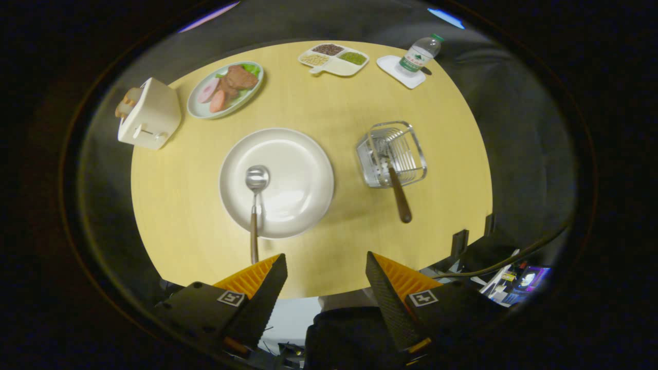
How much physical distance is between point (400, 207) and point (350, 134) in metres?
0.21

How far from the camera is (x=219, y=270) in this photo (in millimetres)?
280

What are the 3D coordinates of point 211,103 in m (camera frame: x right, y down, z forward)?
(-0.278, -0.234, 0.259)

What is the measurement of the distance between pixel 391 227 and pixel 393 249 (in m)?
0.06

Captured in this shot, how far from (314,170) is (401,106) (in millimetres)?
282

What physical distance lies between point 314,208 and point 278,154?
0.13 m

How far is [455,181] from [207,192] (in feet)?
1.89

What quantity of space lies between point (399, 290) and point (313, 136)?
0.31 metres

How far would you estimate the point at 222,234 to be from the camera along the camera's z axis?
0.941 feet

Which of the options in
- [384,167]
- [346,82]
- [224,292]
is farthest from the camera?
[346,82]

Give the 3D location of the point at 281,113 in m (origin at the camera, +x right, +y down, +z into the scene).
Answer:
(-0.104, -0.188, 0.305)

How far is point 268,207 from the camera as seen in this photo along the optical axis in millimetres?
294

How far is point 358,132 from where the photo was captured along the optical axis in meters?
0.32

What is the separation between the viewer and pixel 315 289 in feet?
0.97

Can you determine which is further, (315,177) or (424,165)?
(315,177)

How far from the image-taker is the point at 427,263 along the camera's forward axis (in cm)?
33.0

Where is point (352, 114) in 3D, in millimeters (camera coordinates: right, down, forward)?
(44, -187, 321)

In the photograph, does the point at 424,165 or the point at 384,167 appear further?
the point at 384,167

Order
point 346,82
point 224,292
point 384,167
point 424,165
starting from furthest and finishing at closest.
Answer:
point 346,82 > point 384,167 > point 424,165 > point 224,292

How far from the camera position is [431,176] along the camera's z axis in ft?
1.10

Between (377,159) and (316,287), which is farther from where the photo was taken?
(316,287)

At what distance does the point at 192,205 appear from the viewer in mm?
280

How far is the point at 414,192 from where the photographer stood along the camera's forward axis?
1.076ft
